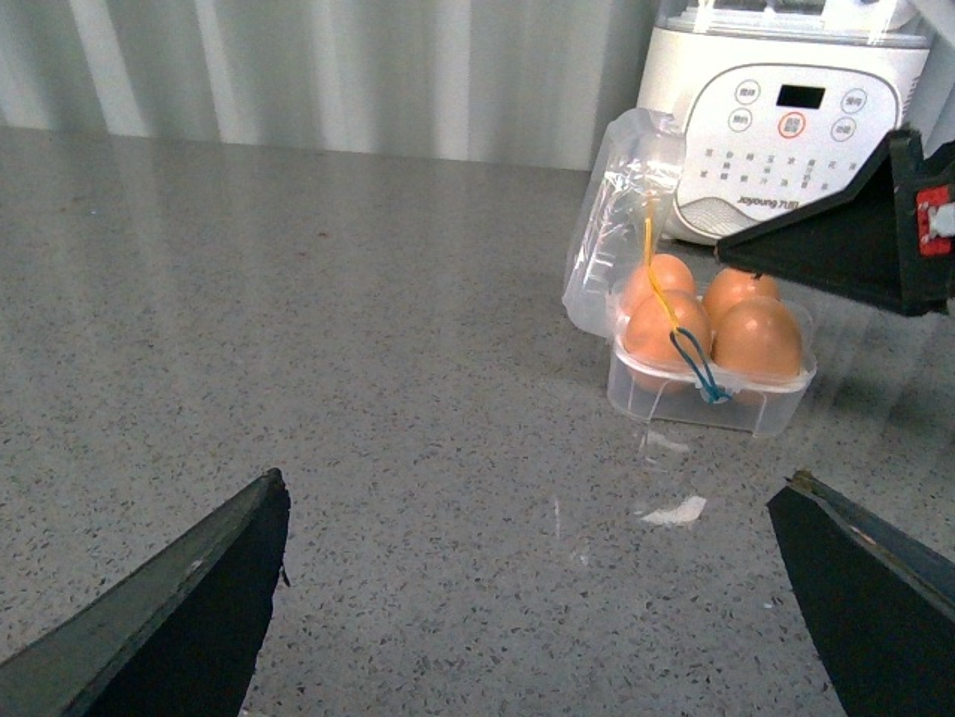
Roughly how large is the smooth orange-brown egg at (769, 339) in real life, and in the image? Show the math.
True size ≈ 3.9 cm
Opposite edges: (715, 339), (800, 339)
Size in pixels = 800 - 715 = 85 px
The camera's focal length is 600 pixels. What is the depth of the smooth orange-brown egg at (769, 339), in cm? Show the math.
Distance from the camera = focal length · true size / size in pixels = 600 · 3.9 / 85 = 27.5 cm
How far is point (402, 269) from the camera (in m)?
0.462
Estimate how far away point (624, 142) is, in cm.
28.0
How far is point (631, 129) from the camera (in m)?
0.282
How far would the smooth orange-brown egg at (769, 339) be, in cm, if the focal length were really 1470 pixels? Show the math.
Distance from the camera = focal length · true size / size in pixels = 1470 · 3.9 / 85 = 67.4 cm
